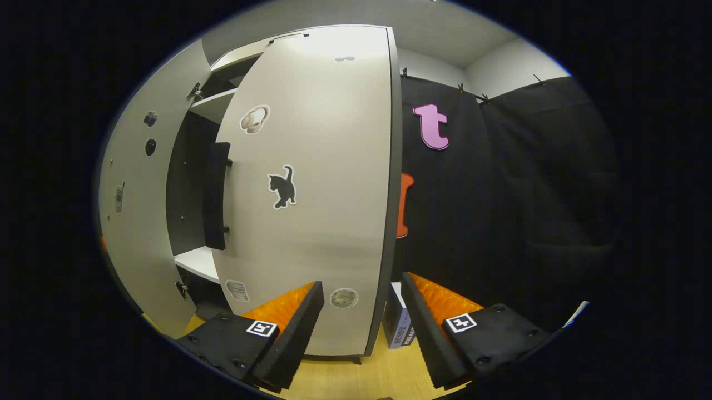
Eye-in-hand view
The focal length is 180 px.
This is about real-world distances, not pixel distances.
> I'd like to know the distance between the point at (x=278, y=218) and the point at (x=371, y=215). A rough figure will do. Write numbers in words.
twelve centimetres
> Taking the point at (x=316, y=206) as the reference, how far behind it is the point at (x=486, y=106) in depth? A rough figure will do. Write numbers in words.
fifty centimetres
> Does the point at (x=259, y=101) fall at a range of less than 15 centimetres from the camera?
no
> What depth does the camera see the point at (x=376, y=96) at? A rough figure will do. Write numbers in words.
twenty-three centimetres
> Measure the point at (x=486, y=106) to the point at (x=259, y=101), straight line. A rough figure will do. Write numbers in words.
one hundred twenty-one centimetres
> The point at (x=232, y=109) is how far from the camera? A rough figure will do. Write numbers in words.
nineteen centimetres
